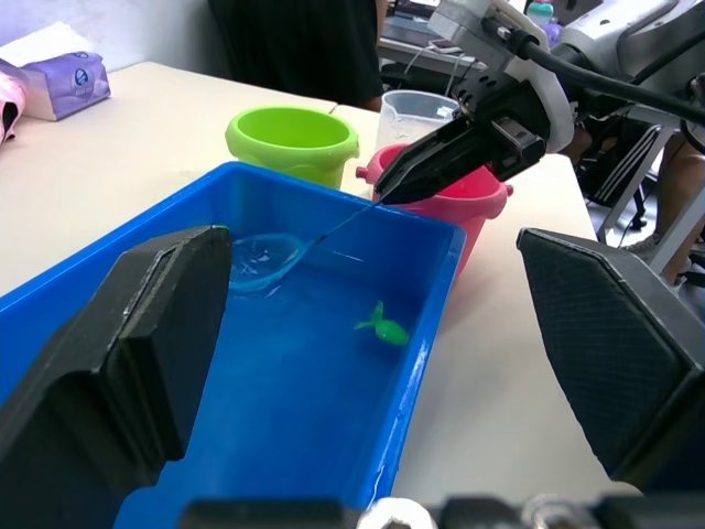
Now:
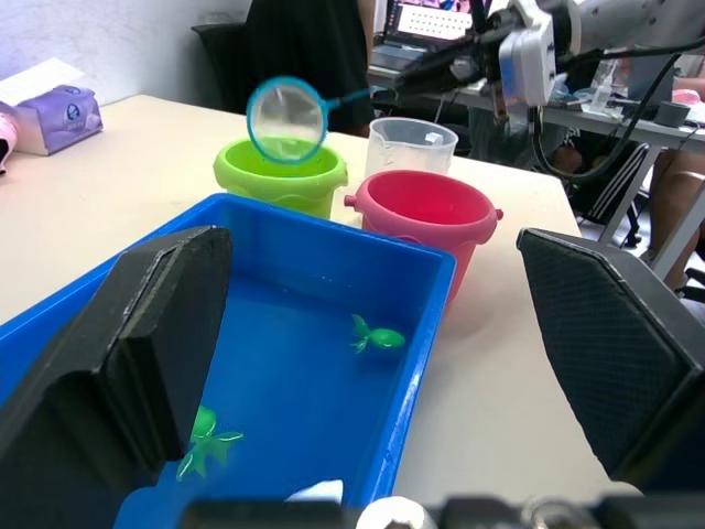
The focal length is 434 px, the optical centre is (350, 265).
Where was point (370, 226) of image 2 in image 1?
[381, 198]
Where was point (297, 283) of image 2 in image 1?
[308, 253]
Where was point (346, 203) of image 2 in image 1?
[357, 174]
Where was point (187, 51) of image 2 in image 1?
[195, 17]
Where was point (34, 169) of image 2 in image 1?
[43, 134]
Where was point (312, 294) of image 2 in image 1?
[322, 265]
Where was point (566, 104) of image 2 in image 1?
hidden
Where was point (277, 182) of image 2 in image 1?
[289, 152]
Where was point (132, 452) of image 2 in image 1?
on the gripper
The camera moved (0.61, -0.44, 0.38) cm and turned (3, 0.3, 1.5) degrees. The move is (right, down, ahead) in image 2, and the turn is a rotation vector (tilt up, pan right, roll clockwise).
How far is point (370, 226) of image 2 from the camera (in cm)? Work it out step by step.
Same point in image 1: (381, 198)
Lens distortion: small
Without the rotation = (381, 198) rotated by (-3, -0.3, -1.5) degrees = (377, 220)
Shift in x = 377 - 370 = 7 px, too small to triangulate
Estimated depth ≈ 32.3 cm
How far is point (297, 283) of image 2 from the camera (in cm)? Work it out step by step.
Same point in image 1: (308, 253)
Lens distortion: small
Without the rotation = (308, 253) rotated by (-3, -0.3, -1.5) degrees = (306, 277)
Shift in x = 306 - 297 = 9 px, too small to triangulate
Estimated depth ≈ 33.2 cm
